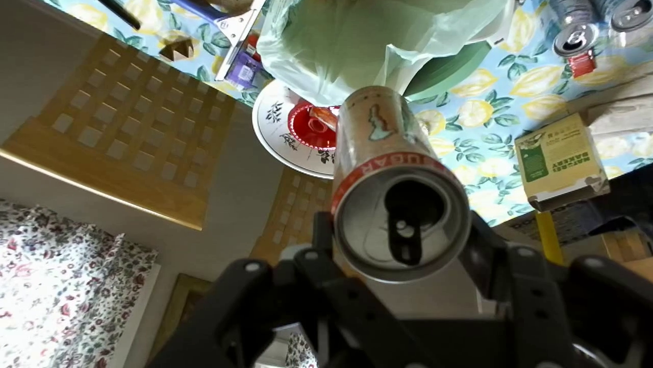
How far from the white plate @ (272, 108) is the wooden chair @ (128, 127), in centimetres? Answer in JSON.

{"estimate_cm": 37.0}

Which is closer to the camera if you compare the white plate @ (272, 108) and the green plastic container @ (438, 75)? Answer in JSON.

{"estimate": "green plastic container"}

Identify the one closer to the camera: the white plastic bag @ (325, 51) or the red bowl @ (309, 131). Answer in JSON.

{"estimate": "white plastic bag"}

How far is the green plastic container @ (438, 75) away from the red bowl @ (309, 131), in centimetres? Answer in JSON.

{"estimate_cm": 43.6}

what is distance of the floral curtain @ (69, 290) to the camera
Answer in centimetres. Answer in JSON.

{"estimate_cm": 112.8}

